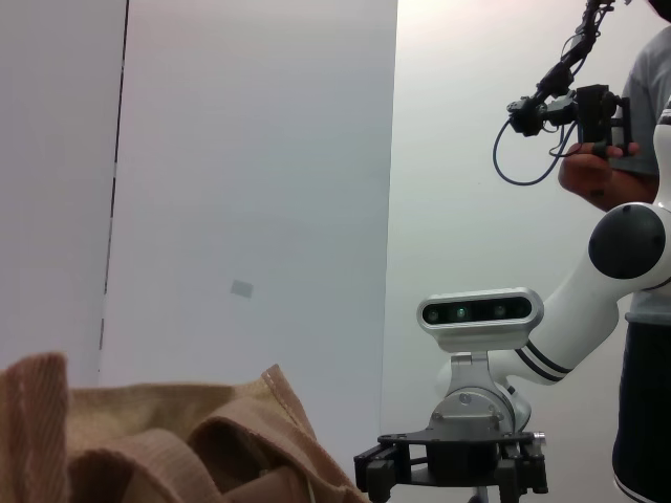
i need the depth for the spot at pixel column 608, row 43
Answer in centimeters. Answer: Approximately 181.6 centimeters.
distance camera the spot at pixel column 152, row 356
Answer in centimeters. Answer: Approximately 93.0 centimeters.
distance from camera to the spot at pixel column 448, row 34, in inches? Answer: 74.6 inches or so.
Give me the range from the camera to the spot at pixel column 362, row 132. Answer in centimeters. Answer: It's 91.2 centimeters away.
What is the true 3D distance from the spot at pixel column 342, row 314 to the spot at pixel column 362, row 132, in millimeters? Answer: They're about 262 millimeters apart.
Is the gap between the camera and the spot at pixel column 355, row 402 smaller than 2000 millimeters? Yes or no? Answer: yes
